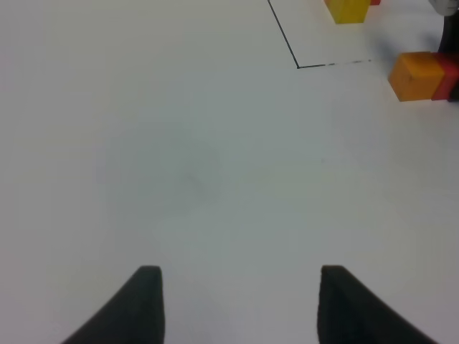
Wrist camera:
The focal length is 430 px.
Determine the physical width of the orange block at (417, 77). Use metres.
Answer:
It measures about 0.062 metres.
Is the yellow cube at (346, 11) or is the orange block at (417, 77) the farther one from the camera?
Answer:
The farther one is the yellow cube.
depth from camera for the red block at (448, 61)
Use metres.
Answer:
0.506 metres from the camera.
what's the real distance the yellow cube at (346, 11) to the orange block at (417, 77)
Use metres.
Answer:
About 0.163 metres apart.
